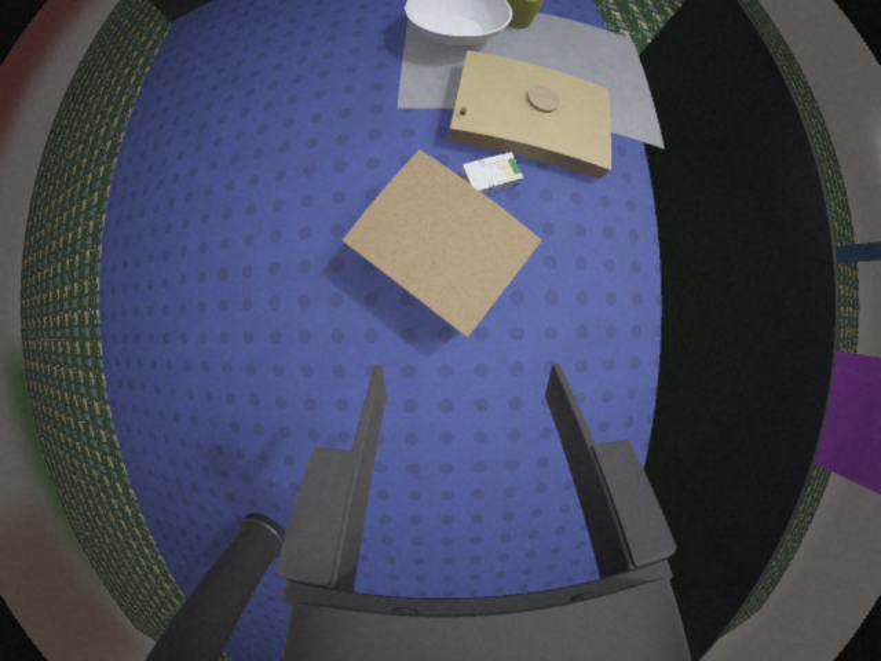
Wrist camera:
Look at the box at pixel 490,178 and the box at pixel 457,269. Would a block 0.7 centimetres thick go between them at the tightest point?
yes

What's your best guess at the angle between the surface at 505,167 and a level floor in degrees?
0 degrees

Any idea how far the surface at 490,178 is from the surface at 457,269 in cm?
13.4 centimetres

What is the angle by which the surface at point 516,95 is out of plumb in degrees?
90 degrees

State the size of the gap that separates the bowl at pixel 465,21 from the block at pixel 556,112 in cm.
1.4 centimetres

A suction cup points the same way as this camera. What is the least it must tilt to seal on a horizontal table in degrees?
4 degrees

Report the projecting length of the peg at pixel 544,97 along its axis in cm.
0.8 centimetres

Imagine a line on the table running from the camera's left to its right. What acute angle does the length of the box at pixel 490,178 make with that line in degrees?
20 degrees

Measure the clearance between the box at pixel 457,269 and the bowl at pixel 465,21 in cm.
20.4 centimetres

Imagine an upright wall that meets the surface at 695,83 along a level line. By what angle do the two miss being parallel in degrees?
0 degrees

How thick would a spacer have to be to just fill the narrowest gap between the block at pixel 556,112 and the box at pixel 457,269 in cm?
6.0 centimetres

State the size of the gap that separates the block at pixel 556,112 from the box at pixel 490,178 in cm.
1.1 centimetres

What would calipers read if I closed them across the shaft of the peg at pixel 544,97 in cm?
4.3 centimetres

